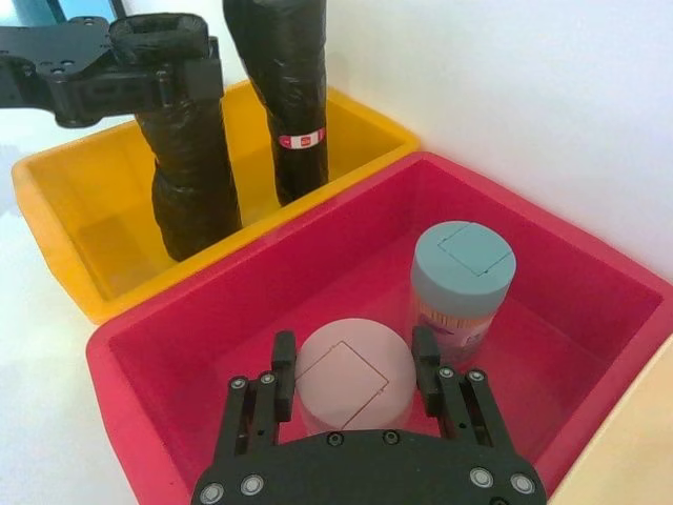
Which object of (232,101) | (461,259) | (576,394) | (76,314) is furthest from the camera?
(232,101)

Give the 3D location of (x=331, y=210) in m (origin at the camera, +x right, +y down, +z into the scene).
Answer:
(-0.001, -0.026, 0.254)

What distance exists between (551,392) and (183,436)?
20.9 cm

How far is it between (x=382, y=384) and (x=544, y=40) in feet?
0.613

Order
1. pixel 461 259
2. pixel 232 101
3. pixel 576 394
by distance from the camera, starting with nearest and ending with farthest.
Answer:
1. pixel 461 259
2. pixel 576 394
3. pixel 232 101

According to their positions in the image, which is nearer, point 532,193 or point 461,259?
point 461,259

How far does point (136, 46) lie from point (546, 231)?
0.232m

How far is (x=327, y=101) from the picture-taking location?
35.3 centimetres

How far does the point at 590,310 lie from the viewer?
0.236 metres

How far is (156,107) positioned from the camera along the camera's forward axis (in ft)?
0.651

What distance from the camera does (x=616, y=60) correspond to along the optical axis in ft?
0.615

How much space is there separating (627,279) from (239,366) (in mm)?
221

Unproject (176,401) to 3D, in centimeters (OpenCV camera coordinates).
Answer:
(-9.1, 8.6, 23.8)

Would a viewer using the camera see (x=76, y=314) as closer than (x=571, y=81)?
No

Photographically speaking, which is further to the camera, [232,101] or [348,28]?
[232,101]

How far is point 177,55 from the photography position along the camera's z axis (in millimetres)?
193

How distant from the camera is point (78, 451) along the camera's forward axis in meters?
0.227

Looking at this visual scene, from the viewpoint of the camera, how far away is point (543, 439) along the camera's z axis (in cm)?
22.0

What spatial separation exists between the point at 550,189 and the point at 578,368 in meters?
0.108

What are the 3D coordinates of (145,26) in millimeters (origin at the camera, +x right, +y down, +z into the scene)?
(-95, -114, 207)

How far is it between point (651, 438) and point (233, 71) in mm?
496

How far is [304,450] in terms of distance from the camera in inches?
3.99

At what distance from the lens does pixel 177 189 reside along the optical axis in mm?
254
